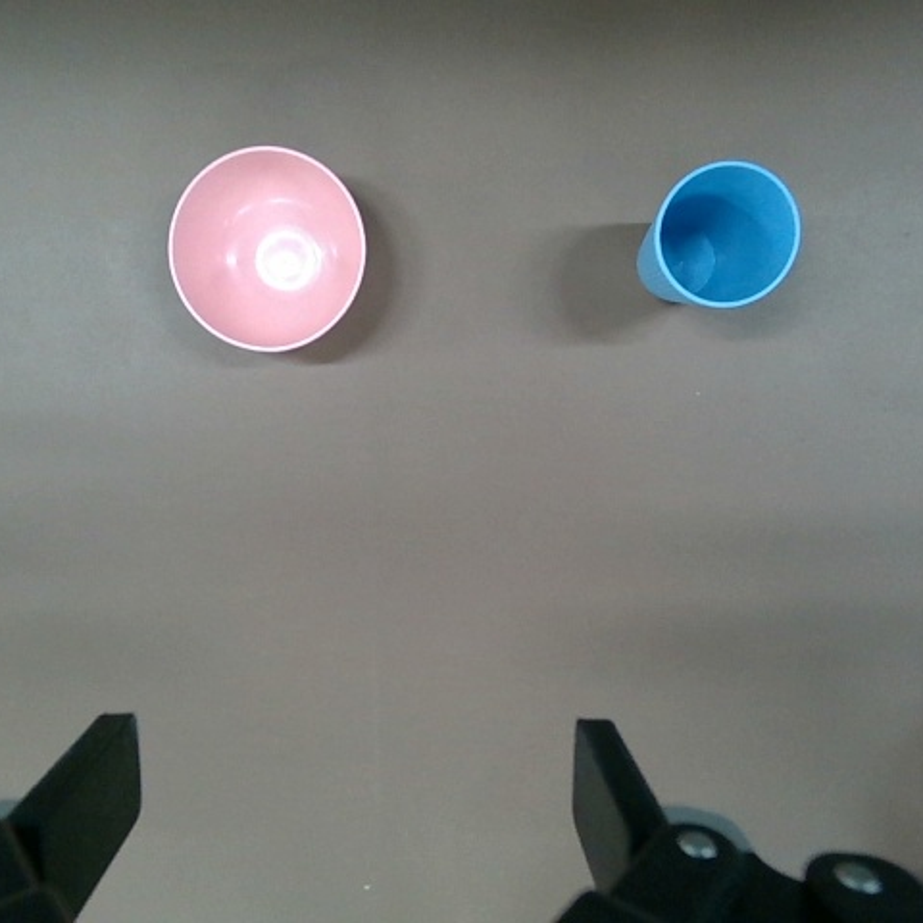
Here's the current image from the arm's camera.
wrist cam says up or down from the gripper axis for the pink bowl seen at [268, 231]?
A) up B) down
A) up
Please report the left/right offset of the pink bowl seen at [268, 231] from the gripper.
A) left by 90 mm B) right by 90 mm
A) left by 90 mm
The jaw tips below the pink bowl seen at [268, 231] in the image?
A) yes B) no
A) yes
